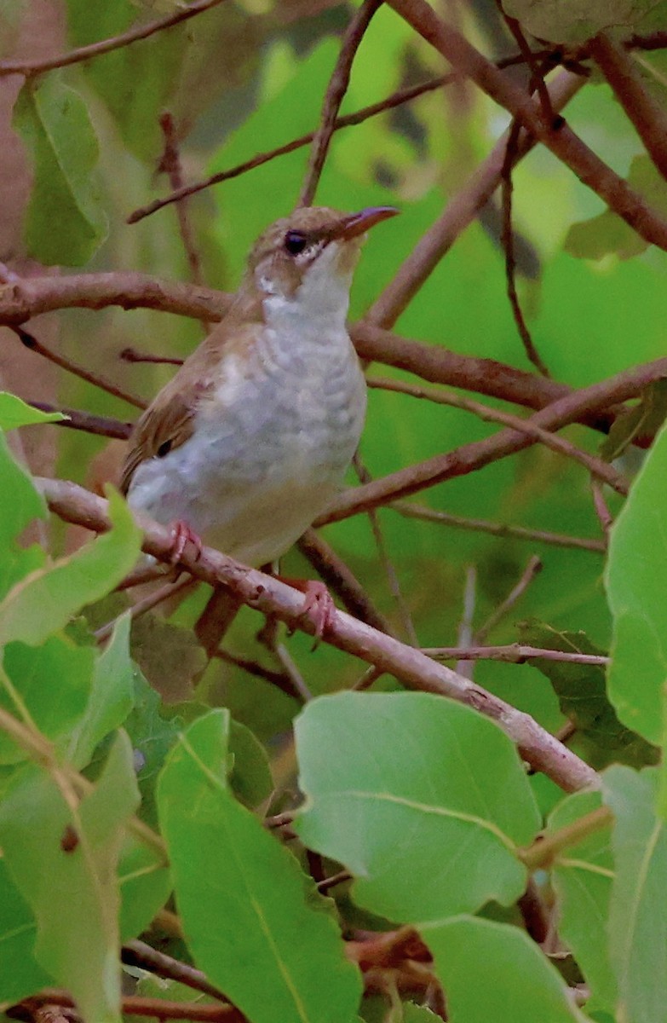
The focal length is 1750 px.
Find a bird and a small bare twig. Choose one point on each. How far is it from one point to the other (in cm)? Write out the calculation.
Bird: at (262, 403), depth ≈ 54.1 cm
Small bare twig: at (512, 424), depth ≈ 50.8 cm
Offset in the image plane ≈ 7.4 cm
Depth offset = 54.1 - 50.8 = 3.3 cm
Total distance = sqrt(offset in the image plane^2 + depth offset^2) = sqrt(7.4^2 + 3.3^2) = 8.1 cm
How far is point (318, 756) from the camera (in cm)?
30.0
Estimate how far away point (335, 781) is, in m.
0.300
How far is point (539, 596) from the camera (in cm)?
64.2
